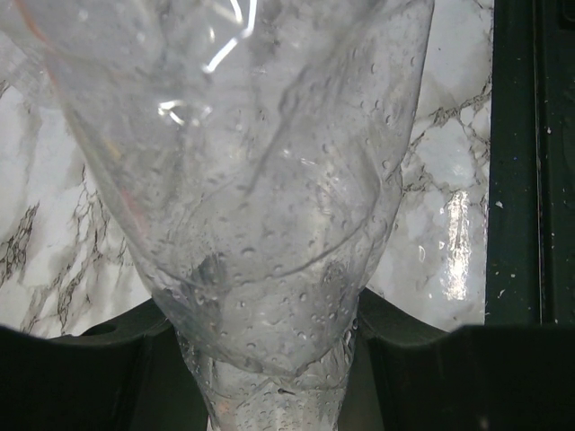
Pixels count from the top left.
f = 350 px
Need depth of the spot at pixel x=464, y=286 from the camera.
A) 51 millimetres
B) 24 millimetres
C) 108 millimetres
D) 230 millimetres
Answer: D) 230 millimetres
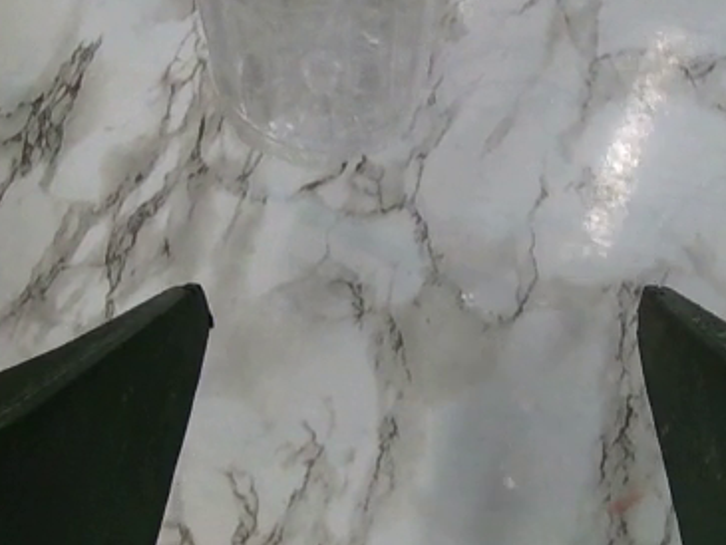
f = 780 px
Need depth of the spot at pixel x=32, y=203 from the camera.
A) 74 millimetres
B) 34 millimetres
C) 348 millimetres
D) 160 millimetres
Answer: C) 348 millimetres
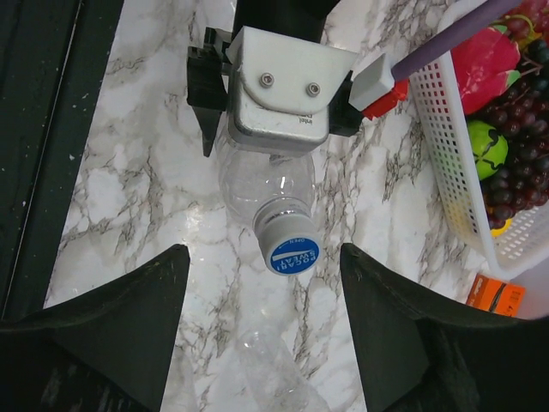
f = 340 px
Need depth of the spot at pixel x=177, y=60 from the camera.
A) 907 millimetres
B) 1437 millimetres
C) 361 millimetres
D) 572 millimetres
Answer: C) 361 millimetres
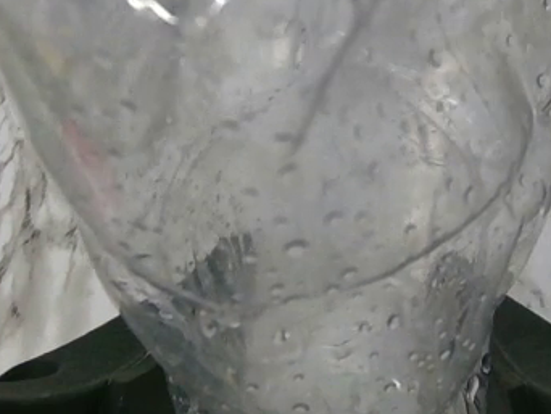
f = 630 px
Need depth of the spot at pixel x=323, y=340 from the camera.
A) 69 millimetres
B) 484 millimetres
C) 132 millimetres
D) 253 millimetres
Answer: A) 69 millimetres
